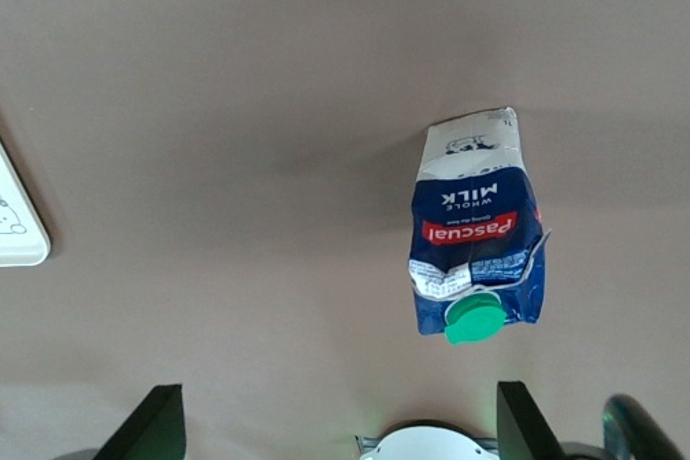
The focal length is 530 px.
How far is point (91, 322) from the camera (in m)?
0.645
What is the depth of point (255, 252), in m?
0.552
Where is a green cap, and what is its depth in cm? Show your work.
Position in the image: (474, 318)
Endpoints: (446, 327), (503, 308)
Size in the image = sqrt((503 - 446)^2 + (327 - 308)^2) = 60 px
Actual size ≈ 3.3 cm
Depth = focal length * actual size / size in the image = 530 * 3.3 / 60 = 29.1 cm
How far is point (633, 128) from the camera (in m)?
0.430
